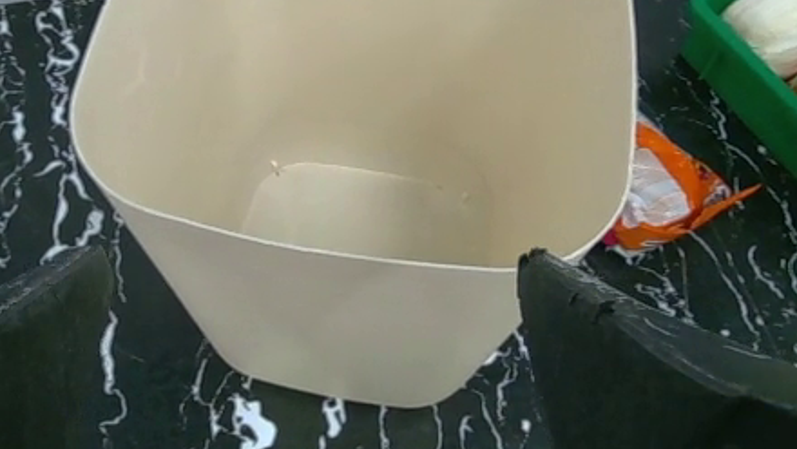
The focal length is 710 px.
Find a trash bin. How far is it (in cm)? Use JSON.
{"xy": [352, 111], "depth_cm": 47.5}
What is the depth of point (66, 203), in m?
0.539
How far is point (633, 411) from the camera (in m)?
0.093
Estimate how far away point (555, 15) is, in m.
0.335
